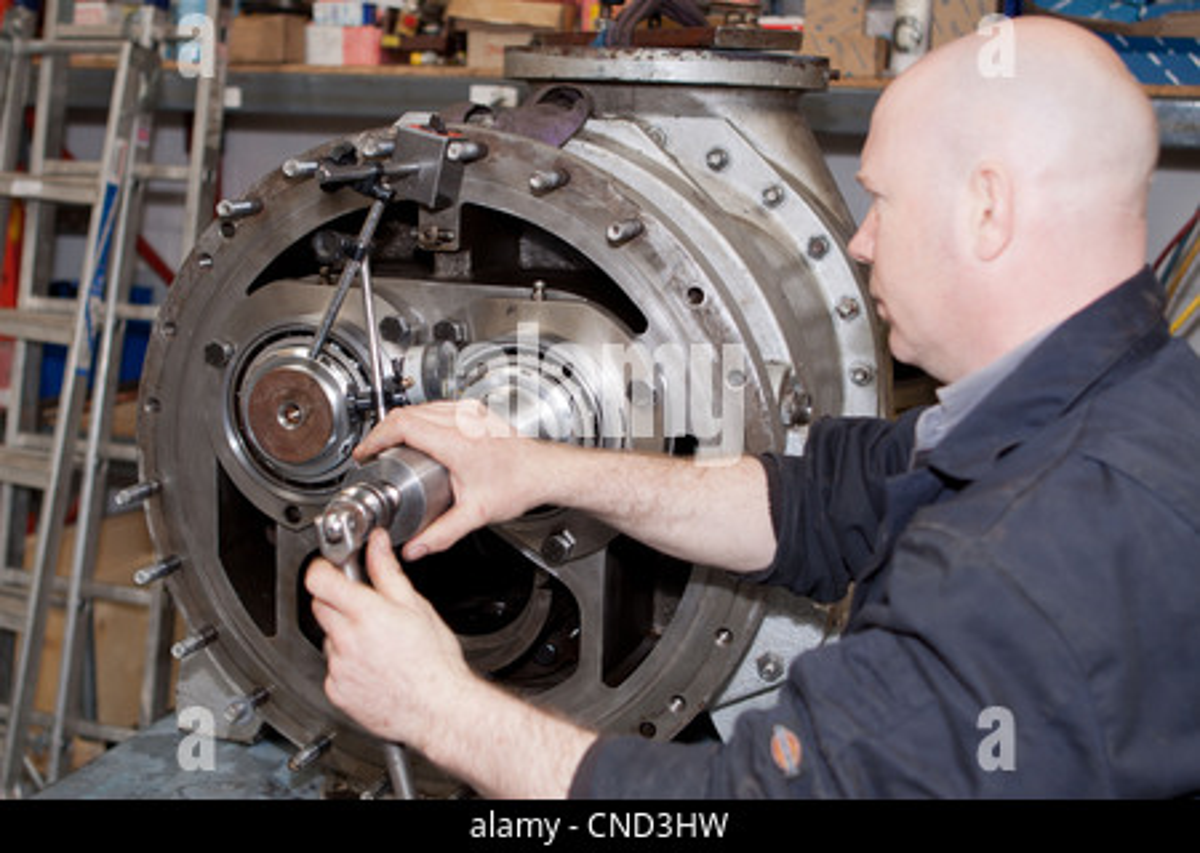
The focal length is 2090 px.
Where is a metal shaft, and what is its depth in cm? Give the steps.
Location: (348, 275)
Edge pixels: (313, 355), (382, 201)
Size in pixels = sqrt((382 - 313)**2 + (355 - 201)**2) = 169 px
True size ~ 11.8 cm
Depth = focal length * true size / size in pixels = 2090 * 11.8 / 169 = 145.9 cm
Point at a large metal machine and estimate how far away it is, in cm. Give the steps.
Location: (534, 323)
Edge pixels: (177, 649), (817, 153)
Size in pixels = sqrt((817 - 177)**2 + (649 - 153)**2) = 810 px
True size ~ 61.0 cm
Depth = focal length * true size / size in pixels = 2090 * 61.0 / 810 = 157.4 cm
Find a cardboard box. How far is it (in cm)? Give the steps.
Location: (268, 38)
Edge pixels: (230, 41), (302, 38)
Size in pixels = sqrt((302 - 230)**2 + (41 - 38)**2) = 72 px
True size ~ 8.3 cm
Depth = focal length * true size / size in pixels = 2090 * 8.3 / 72 = 240.9 cm
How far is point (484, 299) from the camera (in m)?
1.533
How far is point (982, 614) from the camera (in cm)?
113.6
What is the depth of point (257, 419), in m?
1.552
